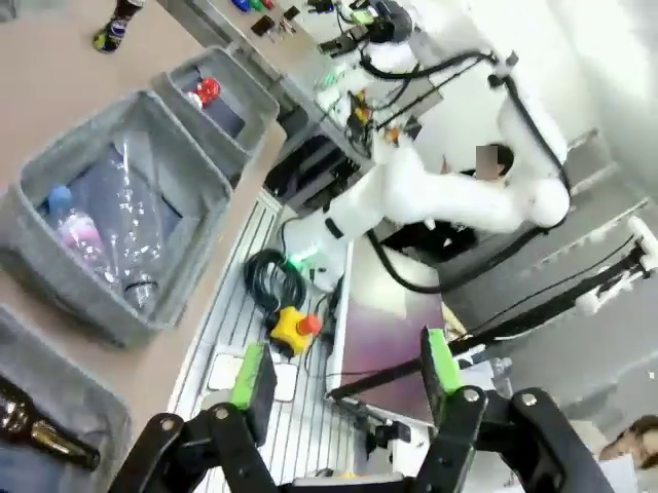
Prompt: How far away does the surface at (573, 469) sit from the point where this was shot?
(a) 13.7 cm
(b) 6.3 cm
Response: b

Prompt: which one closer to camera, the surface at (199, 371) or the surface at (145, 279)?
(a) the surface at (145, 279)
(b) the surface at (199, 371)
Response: a

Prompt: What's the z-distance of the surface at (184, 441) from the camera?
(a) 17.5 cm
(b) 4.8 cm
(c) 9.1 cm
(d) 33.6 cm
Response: c

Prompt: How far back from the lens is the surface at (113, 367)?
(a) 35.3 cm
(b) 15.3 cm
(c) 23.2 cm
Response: a

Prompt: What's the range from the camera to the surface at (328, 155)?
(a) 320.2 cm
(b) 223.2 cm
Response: b

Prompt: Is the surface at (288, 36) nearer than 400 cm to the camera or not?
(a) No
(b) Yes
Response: b

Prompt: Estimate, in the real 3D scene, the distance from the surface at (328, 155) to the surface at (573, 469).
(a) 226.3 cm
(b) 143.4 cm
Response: a

